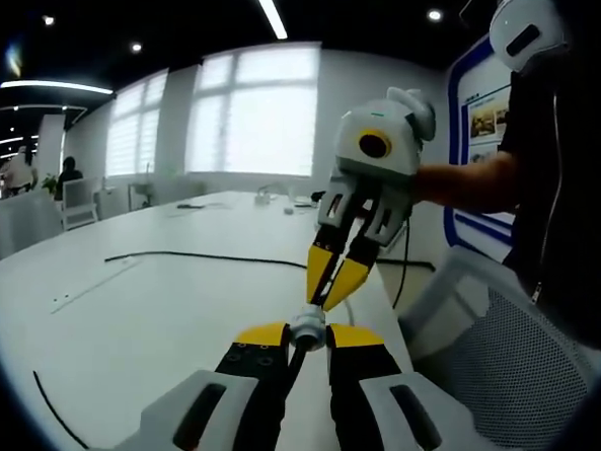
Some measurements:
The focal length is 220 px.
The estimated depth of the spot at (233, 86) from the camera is 7.4 ft.
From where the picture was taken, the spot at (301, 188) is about 7.8 ft away.
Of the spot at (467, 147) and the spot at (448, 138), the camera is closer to the spot at (467, 147).
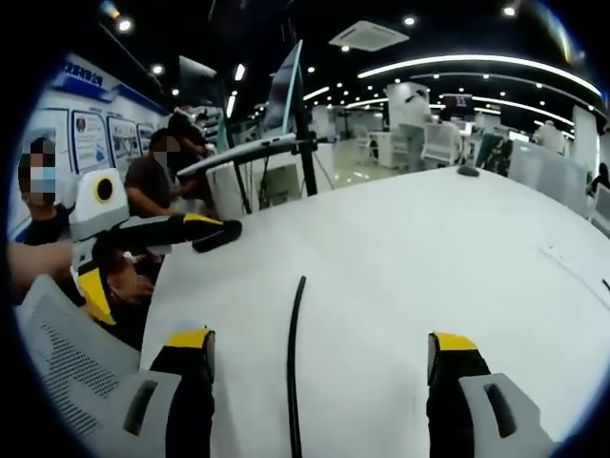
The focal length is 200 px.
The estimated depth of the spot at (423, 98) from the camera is 7.8 ft.
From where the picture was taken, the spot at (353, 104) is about 14.7 ft away.
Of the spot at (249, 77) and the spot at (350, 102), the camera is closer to the spot at (249, 77).
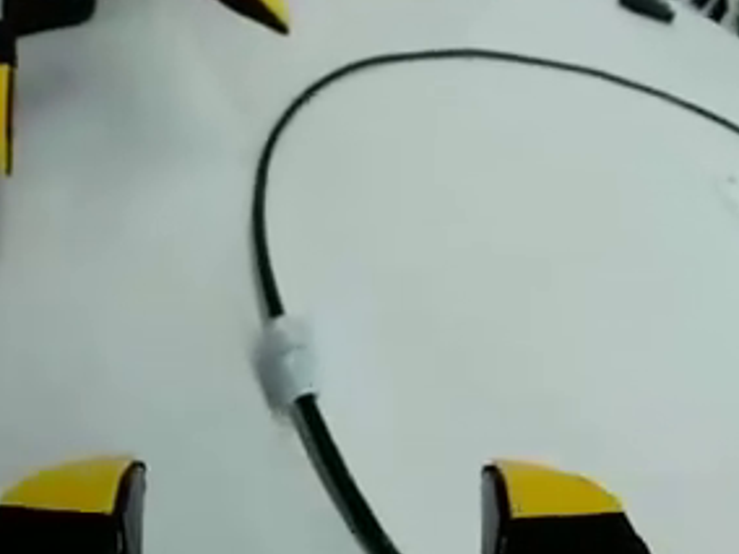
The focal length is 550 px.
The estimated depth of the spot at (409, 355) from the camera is 0.7 ft.
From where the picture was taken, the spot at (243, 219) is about 0.9 ft away.
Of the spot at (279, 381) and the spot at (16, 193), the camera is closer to the spot at (279, 381).
